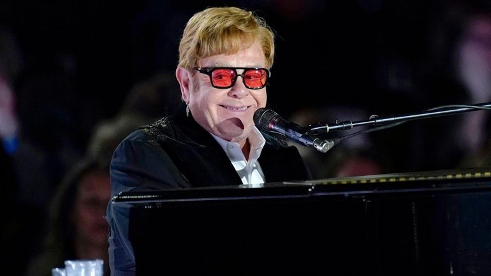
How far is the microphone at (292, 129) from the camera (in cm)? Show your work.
Edges: (254, 113), (328, 151)
Physical size across the view ≈ 16.0 cm
Apparent size = √((328 - 254)² + (151 - 113)²) = 83 px
Focal length ≈ 5490 px
Depth = focal length · physical size / apparent size = 5490 · 16.0 / 83 = 1058.3 cm
